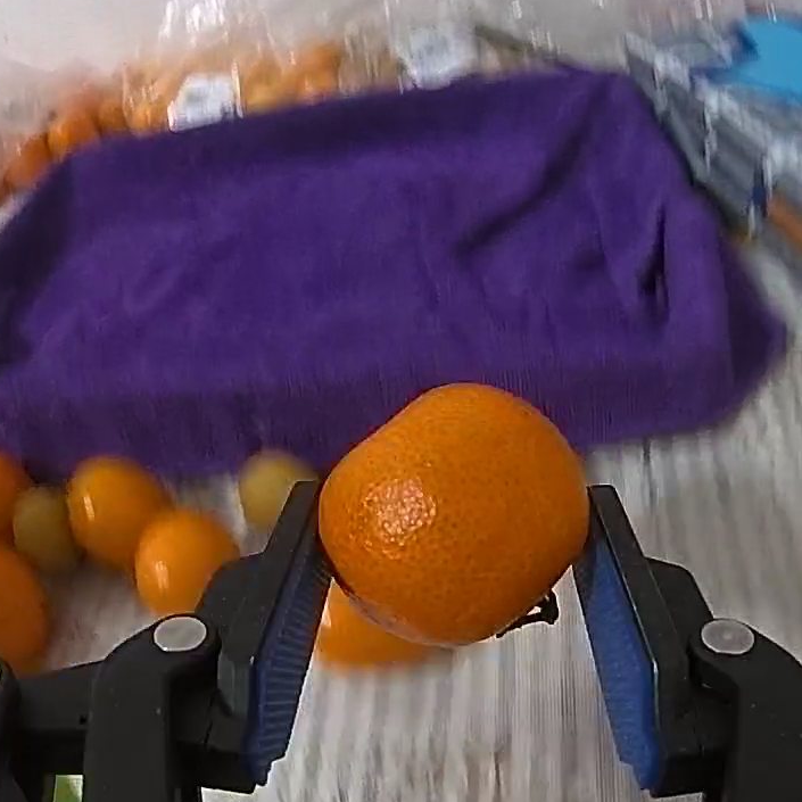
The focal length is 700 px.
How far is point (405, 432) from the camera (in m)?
0.105
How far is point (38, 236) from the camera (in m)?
0.333
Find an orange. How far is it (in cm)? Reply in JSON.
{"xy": [455, 513], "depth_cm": 9.4}
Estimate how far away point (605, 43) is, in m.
0.369
